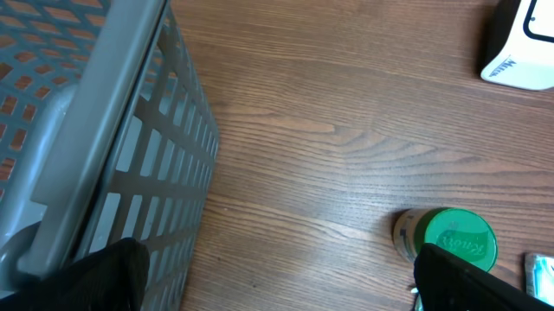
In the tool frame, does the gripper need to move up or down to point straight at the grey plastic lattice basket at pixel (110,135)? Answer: up
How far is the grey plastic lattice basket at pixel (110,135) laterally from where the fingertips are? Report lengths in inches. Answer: left: 2.0
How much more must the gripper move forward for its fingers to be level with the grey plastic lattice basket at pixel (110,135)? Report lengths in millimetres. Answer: 8
